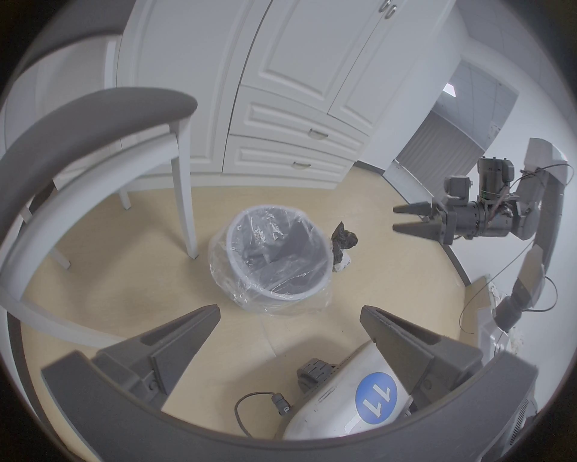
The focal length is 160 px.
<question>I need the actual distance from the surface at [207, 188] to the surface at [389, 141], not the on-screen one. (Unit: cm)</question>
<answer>about 224.0 cm</answer>
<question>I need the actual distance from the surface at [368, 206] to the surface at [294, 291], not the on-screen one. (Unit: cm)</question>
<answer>about 118.2 cm</answer>
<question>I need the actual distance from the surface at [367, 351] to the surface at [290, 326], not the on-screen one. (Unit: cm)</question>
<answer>about 25.4 cm</answer>
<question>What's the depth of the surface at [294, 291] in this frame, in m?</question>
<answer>about 0.274 m</answer>
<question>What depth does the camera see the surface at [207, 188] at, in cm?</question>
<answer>about 66.6 cm</answer>
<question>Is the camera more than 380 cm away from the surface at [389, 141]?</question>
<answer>no</answer>
